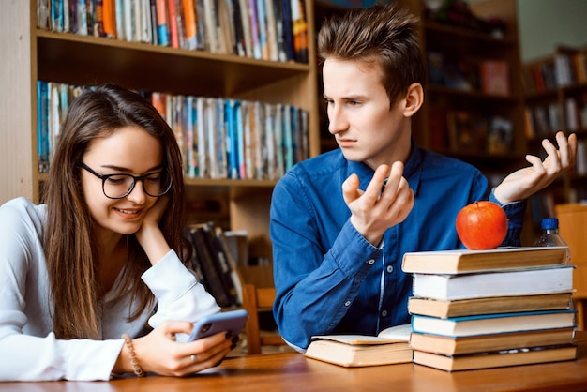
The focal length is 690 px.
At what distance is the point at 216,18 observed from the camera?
7.68ft

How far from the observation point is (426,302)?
1.10 metres

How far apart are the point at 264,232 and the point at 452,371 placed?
1.64m

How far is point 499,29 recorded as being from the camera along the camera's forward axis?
4.61 meters

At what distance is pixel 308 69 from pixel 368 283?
49.0 inches

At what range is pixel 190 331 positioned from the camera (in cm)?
110

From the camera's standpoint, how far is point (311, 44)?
2.52m

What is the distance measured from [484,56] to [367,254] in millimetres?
3911

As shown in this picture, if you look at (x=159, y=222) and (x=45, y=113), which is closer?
(x=159, y=222)

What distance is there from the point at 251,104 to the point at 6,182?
872 mm

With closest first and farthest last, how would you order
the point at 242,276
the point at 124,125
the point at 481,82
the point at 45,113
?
the point at 124,125
the point at 45,113
the point at 242,276
the point at 481,82

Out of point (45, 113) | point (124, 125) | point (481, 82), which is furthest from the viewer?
point (481, 82)

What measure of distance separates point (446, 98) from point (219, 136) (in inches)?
104

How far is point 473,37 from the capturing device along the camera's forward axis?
4398 millimetres

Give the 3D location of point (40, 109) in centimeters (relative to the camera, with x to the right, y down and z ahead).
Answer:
(-72, -25, 194)

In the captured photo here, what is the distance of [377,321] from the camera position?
146 cm

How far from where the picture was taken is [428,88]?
4.21m

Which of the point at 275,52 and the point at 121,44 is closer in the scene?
the point at 121,44

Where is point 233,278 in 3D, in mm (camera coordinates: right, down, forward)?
(-216, 296, 2443)

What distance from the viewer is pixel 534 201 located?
19.1 ft

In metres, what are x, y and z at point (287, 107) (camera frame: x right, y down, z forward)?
(-0.02, -0.32, 2.50)

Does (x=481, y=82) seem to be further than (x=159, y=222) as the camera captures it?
Yes

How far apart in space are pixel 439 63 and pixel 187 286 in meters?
3.26
